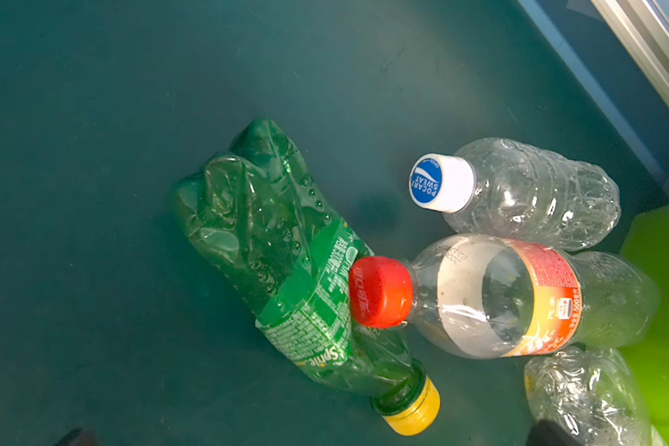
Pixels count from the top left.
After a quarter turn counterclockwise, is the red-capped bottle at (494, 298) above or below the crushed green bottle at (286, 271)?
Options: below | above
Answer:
above
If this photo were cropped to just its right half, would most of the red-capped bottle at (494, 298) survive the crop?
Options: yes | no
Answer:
yes
